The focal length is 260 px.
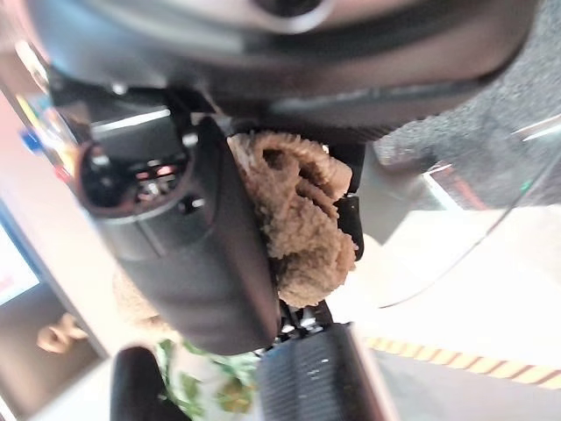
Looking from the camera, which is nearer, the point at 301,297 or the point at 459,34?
the point at 459,34

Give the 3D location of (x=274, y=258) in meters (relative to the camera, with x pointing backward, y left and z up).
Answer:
(-0.088, 0.002, -0.013)

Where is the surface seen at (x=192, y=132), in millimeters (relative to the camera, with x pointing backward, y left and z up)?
(-62, 21, 21)

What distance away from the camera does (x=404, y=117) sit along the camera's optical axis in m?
0.062

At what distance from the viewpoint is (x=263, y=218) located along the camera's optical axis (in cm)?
8.2

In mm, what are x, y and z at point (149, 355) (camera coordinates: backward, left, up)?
(-149, 74, -77)

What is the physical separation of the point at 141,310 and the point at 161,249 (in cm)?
8.7

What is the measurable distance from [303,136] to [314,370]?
13.9cm

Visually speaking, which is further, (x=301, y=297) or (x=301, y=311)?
(x=301, y=311)

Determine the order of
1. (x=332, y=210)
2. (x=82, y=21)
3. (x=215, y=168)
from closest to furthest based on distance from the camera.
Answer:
(x=82, y=21) < (x=215, y=168) < (x=332, y=210)

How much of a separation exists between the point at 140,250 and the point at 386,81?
2.59 inches

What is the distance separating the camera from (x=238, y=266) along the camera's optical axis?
7.4cm

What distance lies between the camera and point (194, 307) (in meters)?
0.076

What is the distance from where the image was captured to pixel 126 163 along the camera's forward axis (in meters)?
0.061

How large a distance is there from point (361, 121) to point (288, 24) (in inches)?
1.17

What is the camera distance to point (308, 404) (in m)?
0.155

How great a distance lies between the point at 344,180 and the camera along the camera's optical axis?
92 mm

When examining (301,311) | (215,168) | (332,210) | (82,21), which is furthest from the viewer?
(301,311)

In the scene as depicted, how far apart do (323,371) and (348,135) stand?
137 mm

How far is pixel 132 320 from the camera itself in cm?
14.0

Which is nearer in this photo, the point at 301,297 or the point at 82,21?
the point at 82,21

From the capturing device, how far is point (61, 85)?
0.168ft

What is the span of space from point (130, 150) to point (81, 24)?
0.077 feet
